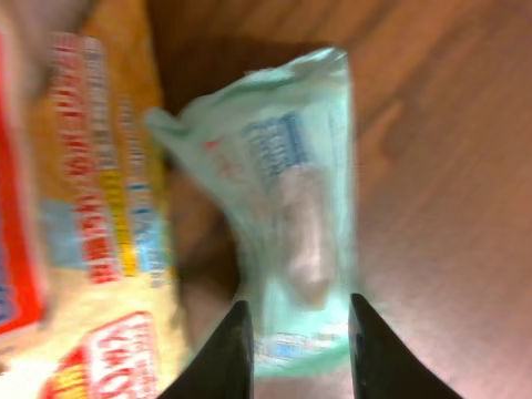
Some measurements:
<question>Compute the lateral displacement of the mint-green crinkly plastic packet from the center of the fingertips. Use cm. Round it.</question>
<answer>Left: 1 cm</answer>
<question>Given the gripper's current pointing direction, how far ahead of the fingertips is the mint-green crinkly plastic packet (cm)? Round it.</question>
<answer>4 cm</answer>
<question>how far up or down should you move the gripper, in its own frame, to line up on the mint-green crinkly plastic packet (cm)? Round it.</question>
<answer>Up: 4 cm</answer>
